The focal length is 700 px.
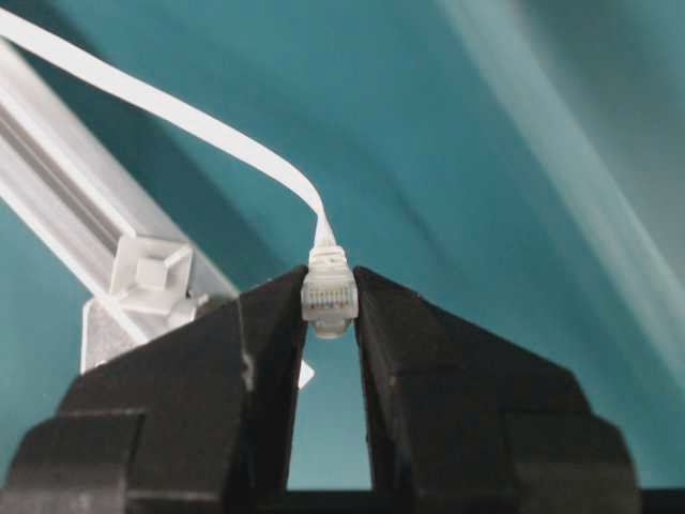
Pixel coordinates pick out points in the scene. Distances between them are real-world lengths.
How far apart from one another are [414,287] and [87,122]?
4.89 inches

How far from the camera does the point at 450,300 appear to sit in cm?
25.6

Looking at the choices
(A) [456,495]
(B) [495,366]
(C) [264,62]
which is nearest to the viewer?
(A) [456,495]

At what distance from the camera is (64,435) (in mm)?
73

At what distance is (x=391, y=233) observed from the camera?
0.25m

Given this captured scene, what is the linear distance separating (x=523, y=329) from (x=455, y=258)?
0.04m

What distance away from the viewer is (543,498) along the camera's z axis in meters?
0.07

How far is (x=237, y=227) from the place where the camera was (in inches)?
9.19

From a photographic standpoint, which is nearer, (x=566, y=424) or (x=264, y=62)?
(x=566, y=424)

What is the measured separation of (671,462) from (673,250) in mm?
85

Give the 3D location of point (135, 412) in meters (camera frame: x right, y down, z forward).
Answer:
(-0.023, 0.016, 0.077)

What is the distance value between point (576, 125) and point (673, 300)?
8.1 cm

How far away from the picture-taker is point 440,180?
0.26 m

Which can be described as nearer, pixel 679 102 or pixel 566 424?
pixel 566 424

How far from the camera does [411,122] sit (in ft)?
0.83

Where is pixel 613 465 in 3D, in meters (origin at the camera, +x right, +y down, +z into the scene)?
(0.028, 0.020, 0.071)

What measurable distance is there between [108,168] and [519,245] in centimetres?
15.1

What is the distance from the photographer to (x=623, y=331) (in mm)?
274

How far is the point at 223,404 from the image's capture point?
0.08 metres

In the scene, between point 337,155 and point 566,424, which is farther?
point 337,155

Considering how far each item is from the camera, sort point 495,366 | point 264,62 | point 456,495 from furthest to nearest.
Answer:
point 264,62
point 495,366
point 456,495

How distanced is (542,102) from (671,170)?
0.06 metres

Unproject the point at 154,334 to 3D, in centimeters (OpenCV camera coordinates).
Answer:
(-5.2, 1.9, 19.8)
